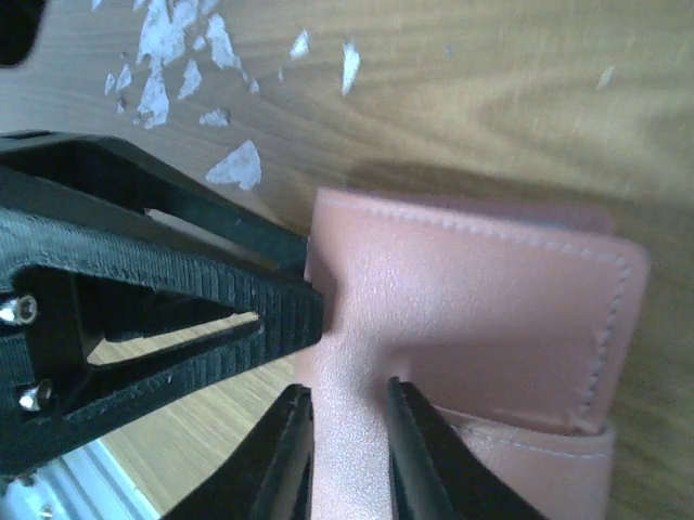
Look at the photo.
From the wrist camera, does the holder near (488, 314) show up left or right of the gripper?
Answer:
Right
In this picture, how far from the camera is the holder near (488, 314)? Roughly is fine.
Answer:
8 centimeters
